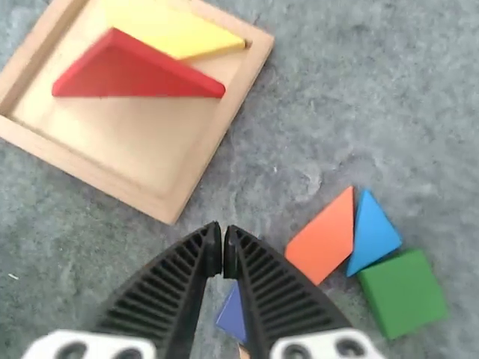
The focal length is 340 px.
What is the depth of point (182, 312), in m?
0.088
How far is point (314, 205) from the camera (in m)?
0.187
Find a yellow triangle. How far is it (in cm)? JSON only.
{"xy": [172, 30], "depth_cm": 19.1}
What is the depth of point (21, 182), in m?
0.182
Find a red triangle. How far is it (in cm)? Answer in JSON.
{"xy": [120, 66], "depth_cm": 16.1}
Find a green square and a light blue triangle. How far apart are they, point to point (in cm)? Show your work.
Green square: pixel (403, 292), depth ≈ 17.1 cm
Light blue triangle: pixel (376, 238), depth ≈ 17.7 cm
Difference across the image ≈ 2.8 cm
Depth difference = 17.7 - 17.1 = 0.6 cm
Total distance = √(difference across the image² + depth difference²) = √(2.8² + 0.6²) = 2.9 cm
